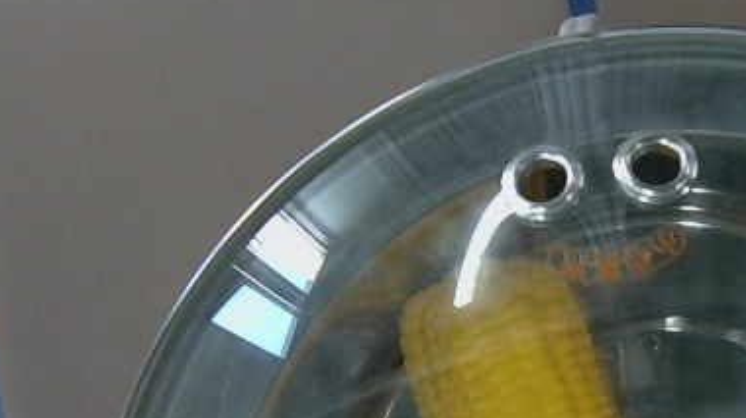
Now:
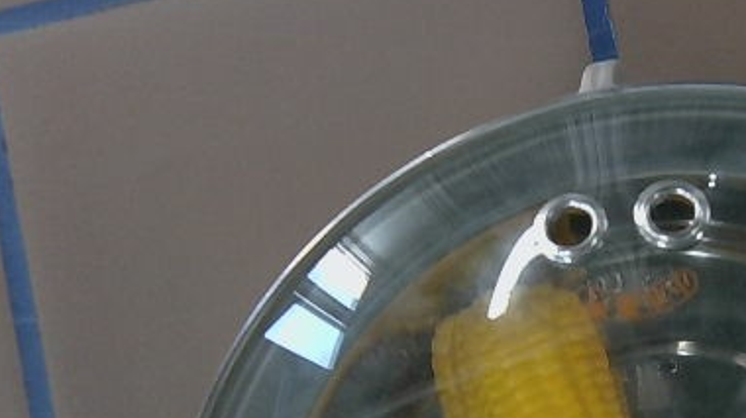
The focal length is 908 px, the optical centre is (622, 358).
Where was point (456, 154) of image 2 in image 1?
[418, 107]
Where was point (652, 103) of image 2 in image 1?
[634, 49]
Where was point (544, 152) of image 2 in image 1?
[516, 105]
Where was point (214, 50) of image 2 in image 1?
[166, 11]
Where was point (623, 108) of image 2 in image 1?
[599, 56]
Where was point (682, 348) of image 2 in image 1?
[669, 324]
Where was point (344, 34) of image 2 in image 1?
out of view
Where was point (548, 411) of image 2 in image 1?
[524, 391]
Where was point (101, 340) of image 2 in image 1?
[48, 322]
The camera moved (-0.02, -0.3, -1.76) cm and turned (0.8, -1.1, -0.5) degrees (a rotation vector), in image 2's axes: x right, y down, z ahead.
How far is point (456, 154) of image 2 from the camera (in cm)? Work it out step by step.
In image 1: (418, 107)
Lens distortion: small
With the camera's turn undone = (418, 107) rotated by (-0.8, 1.1, 0.5) degrees = (439, 120)
Shift in y = 120 - 154 = -34 px
Pixels from centre = 120 - 358 = -238 px
Depth = (focal length * move down - pixels from centre * move ahead) / shift = (908 * (-0.3) - (-238) * (-1.76)) / (-34) = (-272.4 - 418.88) / (-34) = -691.28 / (-34) = 20.3 cm
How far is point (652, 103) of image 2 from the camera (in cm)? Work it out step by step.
In image 1: (634, 49)
Lens distortion: small
With the camera's turn undone = (634, 49) rotated by (-0.8, 1.1, 0.5) degrees = (654, 63)
Shift in y = 63 - 103 = -40 px
Pixels from centre = 63 - 358 = -295 px
Depth = (focal length * move down - pixels from centre * move ahead) / shift = (908 * (-0.3) - (-295) * (-1.76)) / (-40) = (-272.4 - 519.2) / (-40) = -791.6 / (-40) = 19.8 cm
